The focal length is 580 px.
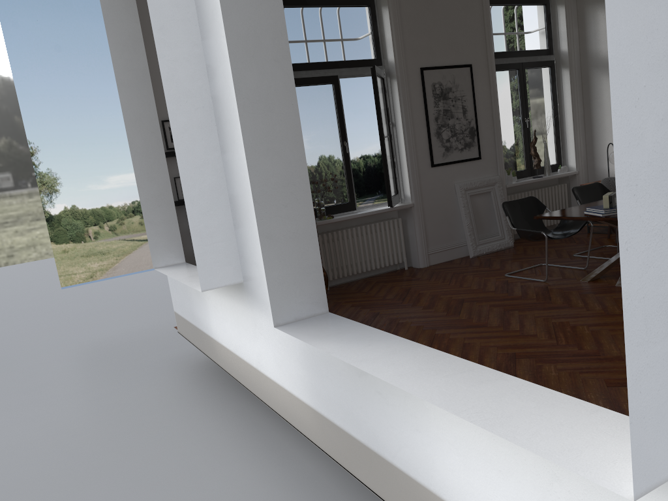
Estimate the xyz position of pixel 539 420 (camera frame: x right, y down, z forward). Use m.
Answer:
(0.53, 0.41, 1.50)

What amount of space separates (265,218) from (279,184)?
17cm

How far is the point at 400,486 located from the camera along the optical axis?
260 centimetres

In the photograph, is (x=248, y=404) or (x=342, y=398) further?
(x=248, y=404)

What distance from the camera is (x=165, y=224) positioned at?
5.32m

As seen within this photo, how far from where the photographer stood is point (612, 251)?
23.9 feet

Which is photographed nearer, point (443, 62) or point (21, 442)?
point (21, 442)

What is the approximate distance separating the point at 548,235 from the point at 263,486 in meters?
4.50

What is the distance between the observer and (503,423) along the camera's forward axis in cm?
151

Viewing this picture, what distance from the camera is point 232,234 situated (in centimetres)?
394

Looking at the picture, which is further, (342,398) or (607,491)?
(342,398)

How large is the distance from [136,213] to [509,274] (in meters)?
5.92

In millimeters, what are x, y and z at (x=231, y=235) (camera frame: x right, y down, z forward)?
(-699, -186, 3932)

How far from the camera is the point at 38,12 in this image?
847 centimetres

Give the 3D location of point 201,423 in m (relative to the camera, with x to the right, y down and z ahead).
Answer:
(-1.12, 1.36, 4.91)

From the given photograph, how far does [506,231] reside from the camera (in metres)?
8.45

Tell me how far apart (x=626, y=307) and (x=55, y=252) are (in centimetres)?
915

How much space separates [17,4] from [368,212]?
5941mm

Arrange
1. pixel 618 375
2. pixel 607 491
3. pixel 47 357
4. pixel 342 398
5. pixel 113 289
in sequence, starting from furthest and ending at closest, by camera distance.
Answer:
pixel 113 289, pixel 47 357, pixel 618 375, pixel 342 398, pixel 607 491

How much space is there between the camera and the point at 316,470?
389 centimetres

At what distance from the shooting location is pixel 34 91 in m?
8.53

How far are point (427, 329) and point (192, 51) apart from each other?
120 inches

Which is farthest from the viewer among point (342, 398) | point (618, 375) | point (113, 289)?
point (113, 289)
